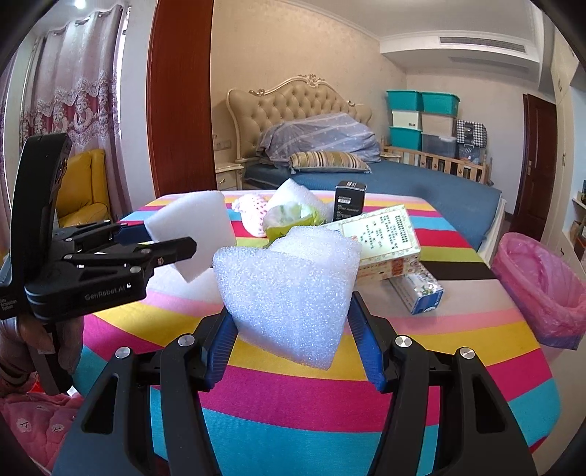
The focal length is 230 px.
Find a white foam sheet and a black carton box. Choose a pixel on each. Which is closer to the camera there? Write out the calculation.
White foam sheet: at (198, 215), depth ≈ 18.1 cm
Black carton box: at (348, 204), depth ≈ 29.6 cm
Depths: 18.1 < 29.6
Answer: white foam sheet
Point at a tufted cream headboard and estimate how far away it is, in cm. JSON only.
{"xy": [304, 96], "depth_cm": 215.2}
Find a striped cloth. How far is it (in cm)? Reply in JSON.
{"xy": [277, 415], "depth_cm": 12.2}
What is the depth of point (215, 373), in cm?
6.9
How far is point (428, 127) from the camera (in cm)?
264.5
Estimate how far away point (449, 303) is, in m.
0.202
